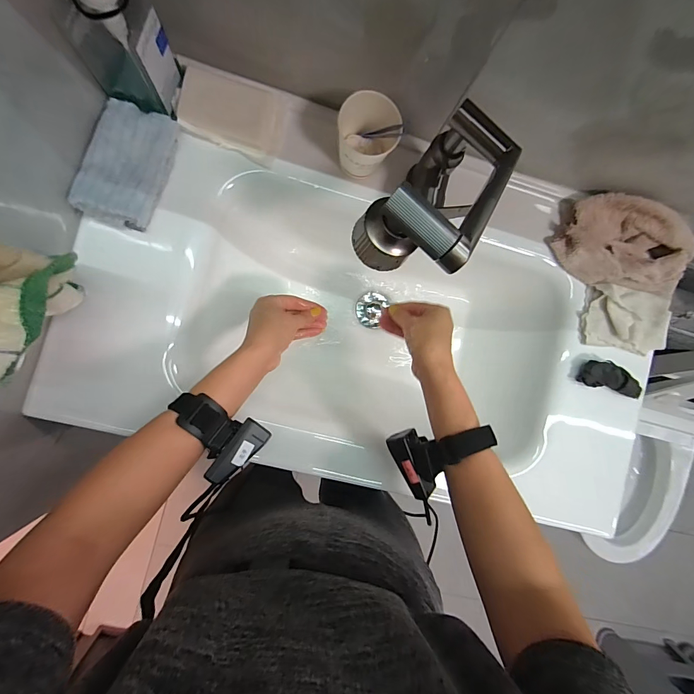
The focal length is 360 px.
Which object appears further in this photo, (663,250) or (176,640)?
(663,250)

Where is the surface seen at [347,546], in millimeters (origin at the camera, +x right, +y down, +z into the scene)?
(1, 199, 362)

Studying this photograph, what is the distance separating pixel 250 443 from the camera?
0.364 metres

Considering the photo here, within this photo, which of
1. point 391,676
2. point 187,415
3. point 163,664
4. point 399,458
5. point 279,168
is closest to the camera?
point 163,664

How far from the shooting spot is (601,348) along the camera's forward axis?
51.8 centimetres

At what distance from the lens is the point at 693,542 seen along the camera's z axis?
4.472ft

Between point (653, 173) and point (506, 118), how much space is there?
0.223 meters

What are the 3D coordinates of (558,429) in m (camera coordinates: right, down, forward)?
(0.342, 0.133, 0.585)

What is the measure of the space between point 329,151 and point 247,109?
0.367 ft

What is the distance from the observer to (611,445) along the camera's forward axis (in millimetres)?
532

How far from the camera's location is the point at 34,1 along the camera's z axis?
1.013 feet

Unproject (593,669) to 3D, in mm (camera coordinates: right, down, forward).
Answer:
(157, 206, 231)

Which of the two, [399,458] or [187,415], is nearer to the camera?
[187,415]

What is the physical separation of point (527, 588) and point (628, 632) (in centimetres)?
180.4

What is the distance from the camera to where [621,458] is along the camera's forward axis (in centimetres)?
52.7

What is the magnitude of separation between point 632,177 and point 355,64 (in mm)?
420

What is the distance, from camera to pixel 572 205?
50.0 centimetres

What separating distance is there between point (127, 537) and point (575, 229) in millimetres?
618

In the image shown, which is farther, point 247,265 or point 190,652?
point 247,265

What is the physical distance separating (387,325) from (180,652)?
389 mm

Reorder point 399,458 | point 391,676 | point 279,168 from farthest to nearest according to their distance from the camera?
point 279,168
point 399,458
point 391,676

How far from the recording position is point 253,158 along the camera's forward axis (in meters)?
0.467

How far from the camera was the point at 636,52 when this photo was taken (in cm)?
53.3
